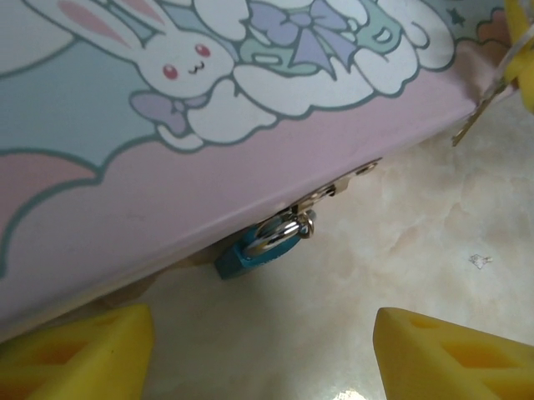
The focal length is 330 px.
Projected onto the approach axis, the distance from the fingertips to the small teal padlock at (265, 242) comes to 15 millimeters.
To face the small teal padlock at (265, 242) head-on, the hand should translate 0 millimeters right and 17 millimeters up.
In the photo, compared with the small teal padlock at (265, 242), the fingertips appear lower.
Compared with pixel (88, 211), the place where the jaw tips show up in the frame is lower.
